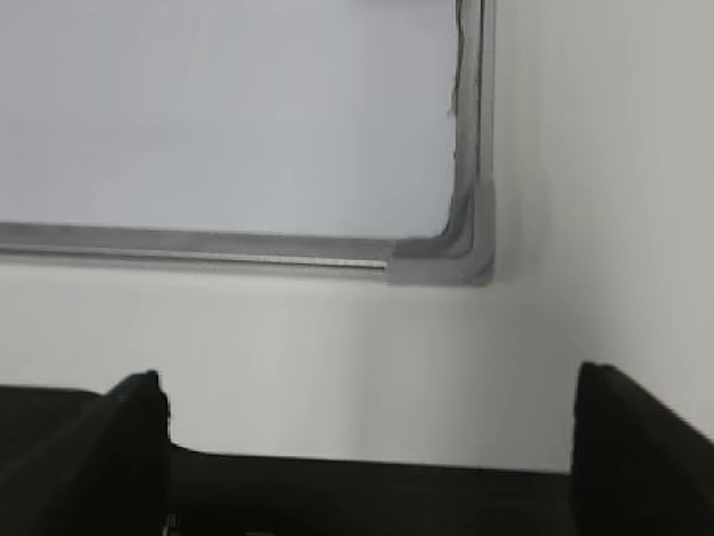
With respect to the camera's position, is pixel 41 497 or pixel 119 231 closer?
pixel 41 497

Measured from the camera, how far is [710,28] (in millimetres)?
360

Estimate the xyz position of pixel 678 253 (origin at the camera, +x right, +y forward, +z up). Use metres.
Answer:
(0.139, 0.331, 0.006)

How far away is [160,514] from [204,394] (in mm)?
217

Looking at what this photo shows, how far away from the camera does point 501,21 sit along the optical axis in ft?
1.215

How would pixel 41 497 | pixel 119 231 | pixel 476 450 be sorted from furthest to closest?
pixel 119 231 > pixel 476 450 > pixel 41 497

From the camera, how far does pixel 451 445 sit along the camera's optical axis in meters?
0.315

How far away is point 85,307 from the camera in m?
0.344

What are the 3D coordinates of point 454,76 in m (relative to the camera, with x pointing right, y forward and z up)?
(0.046, 0.361, 0.091)

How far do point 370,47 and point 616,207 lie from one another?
5.43 inches

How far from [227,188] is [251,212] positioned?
16 mm

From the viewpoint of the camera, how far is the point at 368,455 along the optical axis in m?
0.317

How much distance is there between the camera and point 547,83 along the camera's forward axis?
14.11 inches

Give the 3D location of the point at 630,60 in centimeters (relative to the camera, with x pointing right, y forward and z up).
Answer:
(12.8, 35.9, 9.7)

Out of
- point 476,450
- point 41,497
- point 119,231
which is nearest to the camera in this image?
point 41,497

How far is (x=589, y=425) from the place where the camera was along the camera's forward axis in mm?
110

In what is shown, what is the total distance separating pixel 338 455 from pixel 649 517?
235mm

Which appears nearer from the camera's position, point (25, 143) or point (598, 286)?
point (598, 286)

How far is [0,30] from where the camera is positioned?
0.390m

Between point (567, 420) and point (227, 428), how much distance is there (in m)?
0.141

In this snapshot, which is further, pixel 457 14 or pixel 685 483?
pixel 457 14

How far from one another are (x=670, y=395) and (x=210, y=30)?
0.888 ft

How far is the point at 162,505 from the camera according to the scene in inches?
4.61
